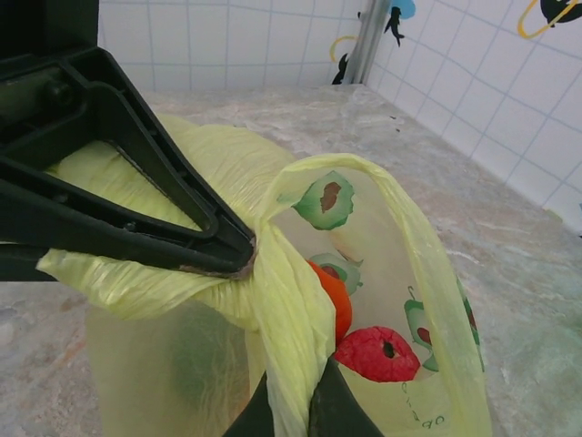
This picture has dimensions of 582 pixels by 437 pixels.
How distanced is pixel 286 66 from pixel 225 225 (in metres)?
0.728

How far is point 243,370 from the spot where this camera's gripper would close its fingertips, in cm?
18.4

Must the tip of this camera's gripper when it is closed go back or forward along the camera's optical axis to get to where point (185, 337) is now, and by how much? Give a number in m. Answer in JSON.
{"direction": "forward", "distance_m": 0.176}

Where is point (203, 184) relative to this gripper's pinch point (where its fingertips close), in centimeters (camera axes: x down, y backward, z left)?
(-4.5, -0.9, 2.9)

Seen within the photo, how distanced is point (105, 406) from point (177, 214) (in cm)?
20.6

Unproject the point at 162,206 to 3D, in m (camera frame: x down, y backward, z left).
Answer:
(-0.004, -0.104, 0.039)

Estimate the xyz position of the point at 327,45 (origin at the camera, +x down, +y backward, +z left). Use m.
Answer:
(-0.375, -0.769, -0.072)

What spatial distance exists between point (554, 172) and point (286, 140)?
1.358 ft

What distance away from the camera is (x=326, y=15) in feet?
2.361

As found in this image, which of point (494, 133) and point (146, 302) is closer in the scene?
point (146, 302)

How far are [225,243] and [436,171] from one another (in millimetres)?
528

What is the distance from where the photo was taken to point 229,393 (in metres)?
0.246

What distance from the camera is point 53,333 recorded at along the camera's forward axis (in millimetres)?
268

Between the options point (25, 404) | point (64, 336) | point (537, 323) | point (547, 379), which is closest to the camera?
point (25, 404)

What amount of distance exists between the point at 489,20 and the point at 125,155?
2.203ft

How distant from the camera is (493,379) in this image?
0.995 ft

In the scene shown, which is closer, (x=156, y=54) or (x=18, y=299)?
(x=18, y=299)

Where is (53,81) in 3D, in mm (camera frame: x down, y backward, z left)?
(-36, -91, 63)

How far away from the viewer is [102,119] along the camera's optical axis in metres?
0.103

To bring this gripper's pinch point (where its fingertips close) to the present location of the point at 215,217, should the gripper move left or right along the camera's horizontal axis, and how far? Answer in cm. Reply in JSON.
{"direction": "left", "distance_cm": 2.4}

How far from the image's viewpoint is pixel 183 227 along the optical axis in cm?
9.2

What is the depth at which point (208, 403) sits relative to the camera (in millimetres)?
242

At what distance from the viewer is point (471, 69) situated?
0.619m

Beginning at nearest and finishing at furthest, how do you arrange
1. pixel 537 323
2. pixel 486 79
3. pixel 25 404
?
pixel 25 404
pixel 537 323
pixel 486 79

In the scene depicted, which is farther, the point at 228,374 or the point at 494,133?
the point at 494,133

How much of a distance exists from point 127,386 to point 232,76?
61.1 cm

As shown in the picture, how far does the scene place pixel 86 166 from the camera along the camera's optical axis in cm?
9.9
